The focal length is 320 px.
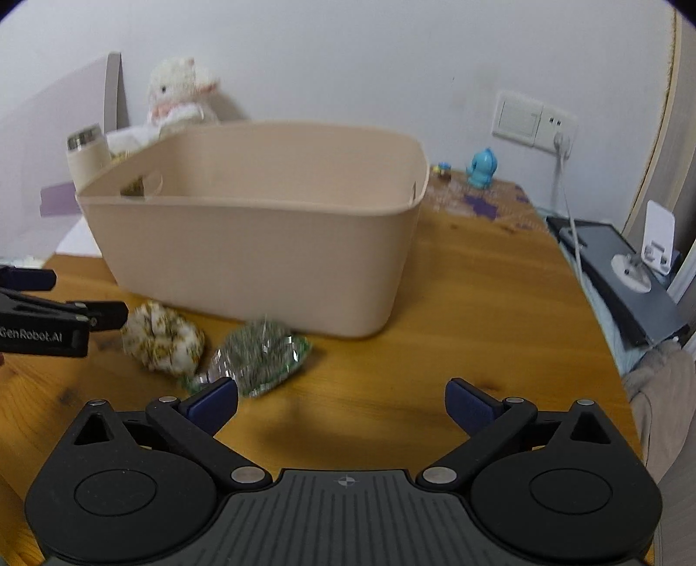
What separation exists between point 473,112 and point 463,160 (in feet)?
0.33

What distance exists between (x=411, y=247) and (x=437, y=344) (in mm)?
138

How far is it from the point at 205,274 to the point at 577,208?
716 mm

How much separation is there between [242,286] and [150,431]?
14.9 centimetres

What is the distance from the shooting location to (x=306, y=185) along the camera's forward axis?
0.36 m

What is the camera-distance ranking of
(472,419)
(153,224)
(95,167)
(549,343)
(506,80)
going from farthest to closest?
1. (506,80)
2. (95,167)
3. (549,343)
4. (153,224)
5. (472,419)

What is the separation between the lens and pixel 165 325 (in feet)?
0.72

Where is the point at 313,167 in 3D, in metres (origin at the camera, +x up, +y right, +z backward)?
(0.155, -0.038, -0.343)

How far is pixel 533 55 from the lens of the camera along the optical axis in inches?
14.60

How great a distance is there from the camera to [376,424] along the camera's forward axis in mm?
204

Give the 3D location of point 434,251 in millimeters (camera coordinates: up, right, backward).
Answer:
(59, 96, -350)

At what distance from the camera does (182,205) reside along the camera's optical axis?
0.17 metres

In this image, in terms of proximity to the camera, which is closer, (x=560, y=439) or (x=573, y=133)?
(x=560, y=439)

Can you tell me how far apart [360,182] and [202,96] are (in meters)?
0.37

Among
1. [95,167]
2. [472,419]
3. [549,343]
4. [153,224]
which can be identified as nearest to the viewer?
[472,419]

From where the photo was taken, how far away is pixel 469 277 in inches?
12.61

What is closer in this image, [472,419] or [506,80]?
[472,419]

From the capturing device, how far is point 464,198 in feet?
1.52

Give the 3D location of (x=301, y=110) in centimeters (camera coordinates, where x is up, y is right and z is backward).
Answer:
(36.2, -8.7, -52.4)

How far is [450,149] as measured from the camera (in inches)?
21.12

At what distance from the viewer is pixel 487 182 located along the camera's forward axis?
0.49 meters

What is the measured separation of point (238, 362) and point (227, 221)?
9.4 cm

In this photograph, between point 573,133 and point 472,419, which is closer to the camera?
point 472,419
